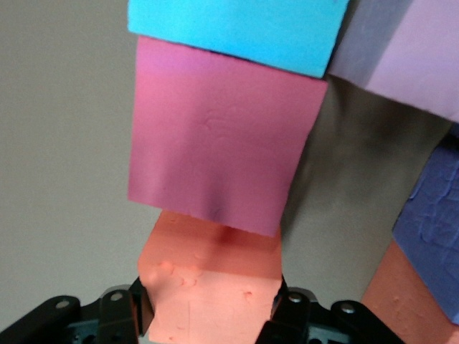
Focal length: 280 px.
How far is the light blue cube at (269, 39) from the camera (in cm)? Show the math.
Actual size ≈ 5.2 cm
Endpoints: (158, 39), (336, 39)
Apparent size = 336 − 158 = 178 px
Distance = focal length × actual size / apparent size = 280 × 5.2 / 178 = 8.2 cm
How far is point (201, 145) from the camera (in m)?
0.10
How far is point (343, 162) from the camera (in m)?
0.15
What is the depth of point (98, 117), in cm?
15.6
